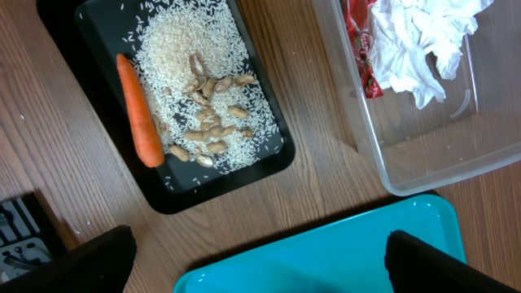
- How much is the width of the carrot seen at (147, 142) (meters)? Digits only.
= 0.023
- What is the length of the carrot seen at (147, 142) at its widest or tallest, whichever is longer (meters)? Digits only.
= 0.134
- What's the depth of the red wrapper seen at (359, 29) in this frame (meters)? Digits only.
= 0.271
